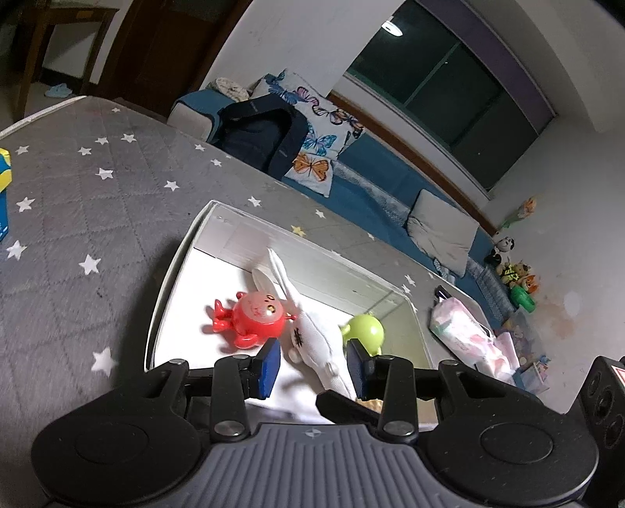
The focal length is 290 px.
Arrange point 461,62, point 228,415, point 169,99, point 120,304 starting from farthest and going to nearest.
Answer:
point 461,62, point 169,99, point 120,304, point 228,415

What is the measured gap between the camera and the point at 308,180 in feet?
4.78

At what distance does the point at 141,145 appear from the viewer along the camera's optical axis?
0.37 meters

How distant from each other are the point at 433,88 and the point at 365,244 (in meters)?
2.43

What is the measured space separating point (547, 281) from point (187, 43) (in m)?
3.29

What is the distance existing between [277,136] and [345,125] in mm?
549

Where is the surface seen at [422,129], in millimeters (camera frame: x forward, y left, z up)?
(2229, -960, 1288)

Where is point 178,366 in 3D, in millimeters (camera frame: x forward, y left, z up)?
(86, 46, -31)

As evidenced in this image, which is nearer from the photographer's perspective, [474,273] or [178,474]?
[178,474]

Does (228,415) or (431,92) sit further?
(431,92)

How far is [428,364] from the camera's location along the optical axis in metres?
0.31

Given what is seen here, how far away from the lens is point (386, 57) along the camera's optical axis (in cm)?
192.6

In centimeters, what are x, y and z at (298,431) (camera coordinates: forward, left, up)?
(6.1, 0.4, -3.7)

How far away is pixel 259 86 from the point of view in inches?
52.08

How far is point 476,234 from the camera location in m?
2.18

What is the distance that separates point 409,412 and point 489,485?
3.1cm

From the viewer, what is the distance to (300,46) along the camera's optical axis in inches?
55.49

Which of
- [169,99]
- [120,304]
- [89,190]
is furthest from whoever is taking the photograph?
[169,99]

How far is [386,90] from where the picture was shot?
2.14 m

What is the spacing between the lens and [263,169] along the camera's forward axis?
1.19 m

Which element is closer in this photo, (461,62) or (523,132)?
(461,62)

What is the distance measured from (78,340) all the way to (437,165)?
9.129ft

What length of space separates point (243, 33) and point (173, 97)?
73.5cm
